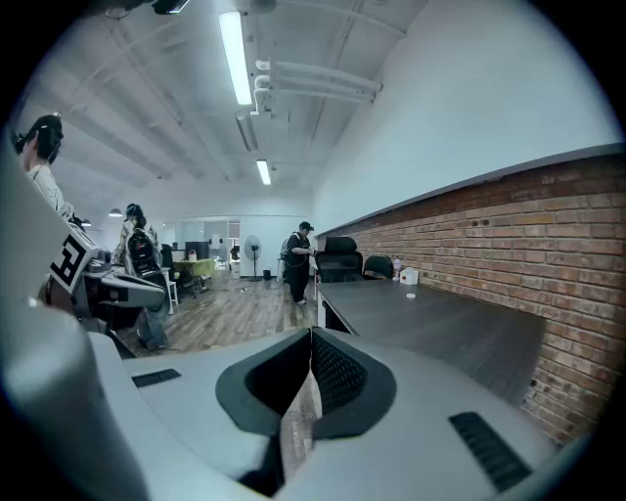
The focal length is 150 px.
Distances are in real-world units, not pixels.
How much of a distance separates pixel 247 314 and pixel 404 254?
2244 millimetres

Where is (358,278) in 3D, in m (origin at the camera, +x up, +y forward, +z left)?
(-0.232, 1.334, -0.414)

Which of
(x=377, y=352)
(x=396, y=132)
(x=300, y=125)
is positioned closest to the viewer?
(x=377, y=352)

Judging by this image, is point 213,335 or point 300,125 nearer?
point 213,335

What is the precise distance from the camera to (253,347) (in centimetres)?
7.9

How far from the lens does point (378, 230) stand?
1.645 meters

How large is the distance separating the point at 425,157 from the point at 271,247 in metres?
4.279

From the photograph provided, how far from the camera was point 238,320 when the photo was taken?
187.9 centimetres

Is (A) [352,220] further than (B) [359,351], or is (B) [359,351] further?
(A) [352,220]

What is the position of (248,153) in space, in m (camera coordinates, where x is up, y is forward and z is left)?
(2.354, 2.919, 1.523)

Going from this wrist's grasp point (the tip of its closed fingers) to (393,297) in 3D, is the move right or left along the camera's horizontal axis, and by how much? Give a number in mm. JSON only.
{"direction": "right", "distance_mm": 483}

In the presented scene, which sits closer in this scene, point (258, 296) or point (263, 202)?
point (258, 296)

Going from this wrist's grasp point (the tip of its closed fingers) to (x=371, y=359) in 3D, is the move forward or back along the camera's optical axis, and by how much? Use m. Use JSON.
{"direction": "back", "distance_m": 0.040}

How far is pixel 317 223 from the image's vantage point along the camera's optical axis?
410.0 centimetres

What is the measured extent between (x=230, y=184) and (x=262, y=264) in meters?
2.844

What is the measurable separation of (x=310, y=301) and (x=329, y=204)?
2.035 meters

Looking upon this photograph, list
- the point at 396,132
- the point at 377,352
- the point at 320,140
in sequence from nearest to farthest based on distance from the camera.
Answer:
the point at 377,352
the point at 396,132
the point at 320,140

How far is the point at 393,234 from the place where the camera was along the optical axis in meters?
1.385

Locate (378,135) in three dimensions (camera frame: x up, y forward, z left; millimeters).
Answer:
(1279, 1280, -694)

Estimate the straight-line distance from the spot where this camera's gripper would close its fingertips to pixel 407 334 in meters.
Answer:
0.523

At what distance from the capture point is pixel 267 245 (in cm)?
445.7

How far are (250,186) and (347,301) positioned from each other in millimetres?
4826

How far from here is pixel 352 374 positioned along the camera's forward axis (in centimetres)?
6.7

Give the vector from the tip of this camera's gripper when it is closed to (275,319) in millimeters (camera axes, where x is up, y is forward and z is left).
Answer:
(-908, 1909, 555)

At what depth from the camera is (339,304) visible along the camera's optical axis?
75.2 cm

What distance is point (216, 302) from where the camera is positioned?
239.5cm

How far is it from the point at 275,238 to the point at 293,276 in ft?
7.354
